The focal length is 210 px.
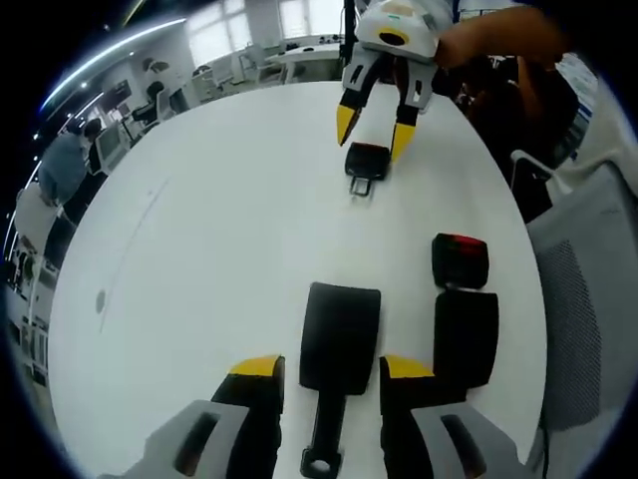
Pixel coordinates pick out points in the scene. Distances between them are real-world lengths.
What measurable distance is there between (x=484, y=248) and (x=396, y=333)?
106mm

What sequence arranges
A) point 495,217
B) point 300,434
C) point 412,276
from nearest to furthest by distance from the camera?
1. point 300,434
2. point 412,276
3. point 495,217

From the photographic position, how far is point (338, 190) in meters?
0.225

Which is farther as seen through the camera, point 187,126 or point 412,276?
point 187,126

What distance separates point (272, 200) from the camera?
0.225 metres

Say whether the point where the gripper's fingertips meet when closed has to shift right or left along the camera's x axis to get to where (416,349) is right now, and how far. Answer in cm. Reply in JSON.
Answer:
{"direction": "right", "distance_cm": 6.6}

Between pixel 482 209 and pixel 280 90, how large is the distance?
578 mm

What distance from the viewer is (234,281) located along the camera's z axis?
0.592ft

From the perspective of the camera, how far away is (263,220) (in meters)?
0.212

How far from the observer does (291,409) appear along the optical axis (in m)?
0.128

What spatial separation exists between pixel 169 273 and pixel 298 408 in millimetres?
192

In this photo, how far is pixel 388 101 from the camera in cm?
36.5

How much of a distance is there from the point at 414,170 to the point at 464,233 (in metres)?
0.104

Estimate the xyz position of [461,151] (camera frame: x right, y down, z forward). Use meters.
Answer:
(0.218, -0.170, 0.266)

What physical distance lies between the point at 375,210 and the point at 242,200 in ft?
0.496

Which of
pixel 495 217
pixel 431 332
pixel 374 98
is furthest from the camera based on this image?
pixel 374 98

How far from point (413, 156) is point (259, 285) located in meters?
0.255

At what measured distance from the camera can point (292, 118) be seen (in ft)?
1.078

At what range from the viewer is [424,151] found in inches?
10.29

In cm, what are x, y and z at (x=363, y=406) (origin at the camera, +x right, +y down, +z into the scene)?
(2.6, 11.2, 12.6)

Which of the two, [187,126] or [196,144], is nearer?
[196,144]

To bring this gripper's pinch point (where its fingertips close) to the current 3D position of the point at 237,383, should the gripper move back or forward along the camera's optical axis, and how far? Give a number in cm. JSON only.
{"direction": "back", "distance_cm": 4.3}

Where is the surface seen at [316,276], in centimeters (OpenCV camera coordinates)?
(-1.0, 1.9, 17.9)

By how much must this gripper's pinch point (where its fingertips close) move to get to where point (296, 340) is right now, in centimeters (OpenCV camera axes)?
(-2.8, 0.8, 3.9)

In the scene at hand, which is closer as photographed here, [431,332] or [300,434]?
[300,434]

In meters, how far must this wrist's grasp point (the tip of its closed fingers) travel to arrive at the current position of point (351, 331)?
0.021

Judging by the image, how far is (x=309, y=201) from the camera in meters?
0.220
